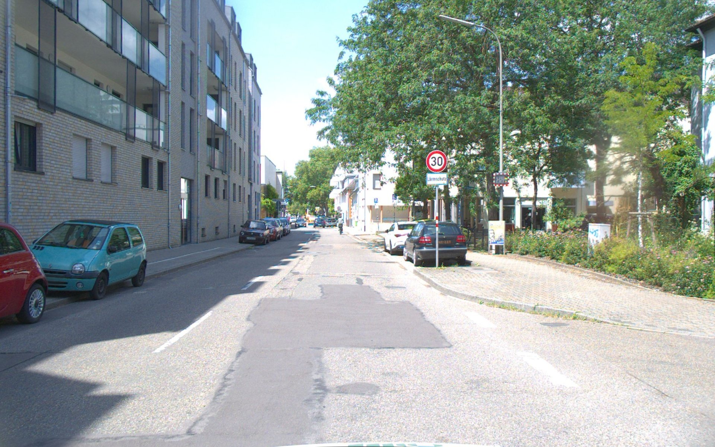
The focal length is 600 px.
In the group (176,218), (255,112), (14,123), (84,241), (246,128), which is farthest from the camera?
(255,112)

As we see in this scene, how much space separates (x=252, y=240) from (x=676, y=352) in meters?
31.0

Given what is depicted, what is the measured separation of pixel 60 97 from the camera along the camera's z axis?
56.3 ft

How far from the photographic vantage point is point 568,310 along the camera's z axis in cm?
978

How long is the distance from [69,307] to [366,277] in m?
7.26

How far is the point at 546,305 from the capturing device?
10.4 meters

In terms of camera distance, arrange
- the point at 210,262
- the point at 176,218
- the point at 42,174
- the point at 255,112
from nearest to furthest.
the point at 42,174 < the point at 210,262 < the point at 176,218 < the point at 255,112

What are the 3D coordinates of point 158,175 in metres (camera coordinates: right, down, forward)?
(-8.88, -1.83, 26.09)

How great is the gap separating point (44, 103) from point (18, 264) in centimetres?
898

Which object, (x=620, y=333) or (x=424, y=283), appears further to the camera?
(x=424, y=283)

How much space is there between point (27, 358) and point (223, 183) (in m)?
33.9

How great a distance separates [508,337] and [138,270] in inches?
363

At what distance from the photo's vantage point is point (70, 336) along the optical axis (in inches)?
322

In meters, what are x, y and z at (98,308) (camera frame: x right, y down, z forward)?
(-4.70, 1.51, 10.66)

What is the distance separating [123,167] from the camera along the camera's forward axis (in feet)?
71.4

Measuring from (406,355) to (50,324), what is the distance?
589cm

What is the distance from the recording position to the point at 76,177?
18.3 metres

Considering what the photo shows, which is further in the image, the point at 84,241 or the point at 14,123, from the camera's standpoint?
the point at 14,123

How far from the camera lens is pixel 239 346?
7.33 metres

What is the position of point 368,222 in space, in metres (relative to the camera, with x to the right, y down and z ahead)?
(0.59, 0.31, 64.92)

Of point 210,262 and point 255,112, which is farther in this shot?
point 255,112

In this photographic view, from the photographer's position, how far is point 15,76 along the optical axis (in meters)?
14.6

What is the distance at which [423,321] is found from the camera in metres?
9.08
